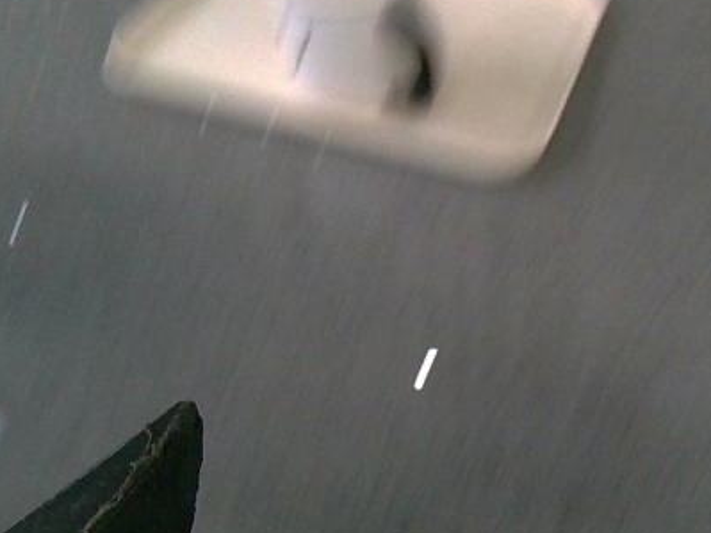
Question: For the point at (116, 114) and the point at (640, 307), how much farther from the camera is the first?
Answer: ~13.9 cm

Question: Could you estimate how far the point at (505, 327) is from the camera?
Answer: ~34.4 cm

Question: Find the distance between the point at (325, 418) and the camera.
Answer: ~32.1 cm

Question: i need the depth for the point at (465, 428)
Answer: ~31.1 cm

